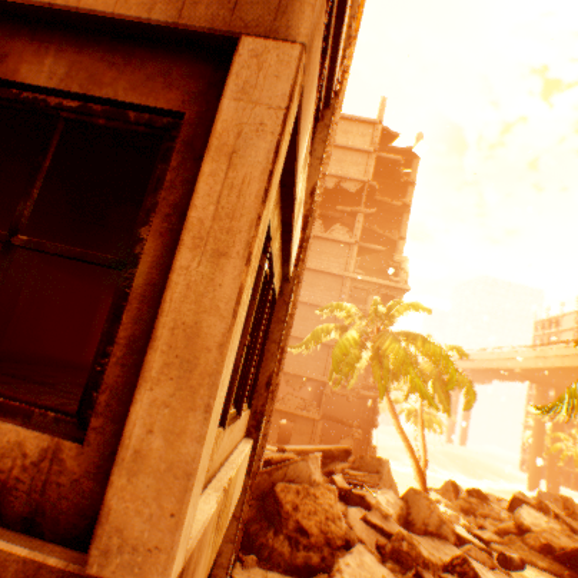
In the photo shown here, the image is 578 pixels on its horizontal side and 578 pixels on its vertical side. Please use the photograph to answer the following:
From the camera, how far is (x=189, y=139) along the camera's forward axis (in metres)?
2.14

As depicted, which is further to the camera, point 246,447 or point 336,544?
point 336,544

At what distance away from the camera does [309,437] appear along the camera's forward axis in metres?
38.6

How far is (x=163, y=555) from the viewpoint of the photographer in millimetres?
1664

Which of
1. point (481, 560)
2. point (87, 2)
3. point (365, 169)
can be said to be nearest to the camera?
point (87, 2)

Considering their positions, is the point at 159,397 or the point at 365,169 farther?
the point at 365,169

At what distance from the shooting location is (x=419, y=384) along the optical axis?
22024 millimetres

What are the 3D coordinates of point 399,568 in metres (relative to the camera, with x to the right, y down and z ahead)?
(2.47, 6.40, 11.10)

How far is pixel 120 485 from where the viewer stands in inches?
67.2

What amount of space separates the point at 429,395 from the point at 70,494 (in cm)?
2155

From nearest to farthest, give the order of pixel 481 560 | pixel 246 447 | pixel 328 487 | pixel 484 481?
pixel 246 447, pixel 328 487, pixel 481 560, pixel 484 481

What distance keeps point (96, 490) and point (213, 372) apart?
68 centimetres

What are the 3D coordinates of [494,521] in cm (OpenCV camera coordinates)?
(994, 1138, 2409)

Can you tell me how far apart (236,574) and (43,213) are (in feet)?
27.9

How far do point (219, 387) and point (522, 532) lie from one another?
974 inches

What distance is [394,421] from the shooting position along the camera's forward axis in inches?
966

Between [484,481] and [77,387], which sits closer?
[77,387]

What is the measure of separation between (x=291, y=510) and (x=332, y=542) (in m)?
1.22

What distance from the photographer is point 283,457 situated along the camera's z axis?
14691 millimetres

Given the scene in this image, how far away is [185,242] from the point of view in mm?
1903

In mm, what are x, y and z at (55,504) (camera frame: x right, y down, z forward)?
(-948, 862, 1804)

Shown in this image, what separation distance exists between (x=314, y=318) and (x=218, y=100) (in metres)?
38.7

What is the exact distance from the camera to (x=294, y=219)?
4.38 m
